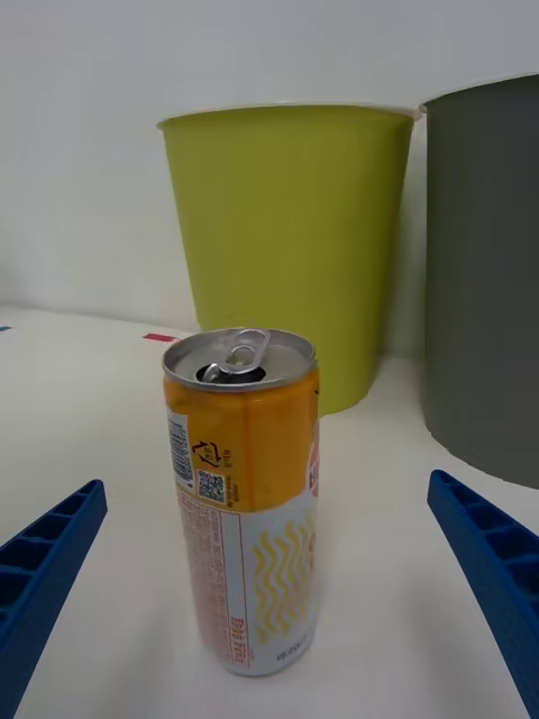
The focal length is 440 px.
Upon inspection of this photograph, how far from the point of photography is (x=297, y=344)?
6.15 inches

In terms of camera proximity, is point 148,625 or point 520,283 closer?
point 148,625

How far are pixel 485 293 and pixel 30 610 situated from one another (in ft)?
0.851

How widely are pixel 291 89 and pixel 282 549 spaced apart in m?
0.435

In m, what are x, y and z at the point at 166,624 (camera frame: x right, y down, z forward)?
(-0.045, 0.121, 0.202)

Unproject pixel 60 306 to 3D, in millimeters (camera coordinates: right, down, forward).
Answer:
(-327, -91, 703)

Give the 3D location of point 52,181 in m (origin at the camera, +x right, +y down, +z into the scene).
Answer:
(-0.294, -0.251, 0.605)

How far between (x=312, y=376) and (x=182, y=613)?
0.143 metres

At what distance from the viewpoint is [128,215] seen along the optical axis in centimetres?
57.4

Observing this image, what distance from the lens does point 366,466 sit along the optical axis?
0.309 metres

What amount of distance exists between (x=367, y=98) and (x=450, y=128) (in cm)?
19.8

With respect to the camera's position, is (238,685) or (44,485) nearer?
(238,685)

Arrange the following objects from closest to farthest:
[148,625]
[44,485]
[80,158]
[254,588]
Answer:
[254,588], [148,625], [44,485], [80,158]

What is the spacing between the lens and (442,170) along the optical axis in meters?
0.261

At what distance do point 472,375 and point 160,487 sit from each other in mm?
218

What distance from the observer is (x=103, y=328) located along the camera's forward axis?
628mm

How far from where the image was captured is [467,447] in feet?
1.003

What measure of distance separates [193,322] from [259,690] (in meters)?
0.477

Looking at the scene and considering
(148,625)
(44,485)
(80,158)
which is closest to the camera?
(148,625)

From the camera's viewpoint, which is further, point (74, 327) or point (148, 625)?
point (74, 327)

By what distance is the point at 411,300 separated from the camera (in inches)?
18.17

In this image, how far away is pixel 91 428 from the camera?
0.369 metres

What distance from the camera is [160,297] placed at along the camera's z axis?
0.610 meters
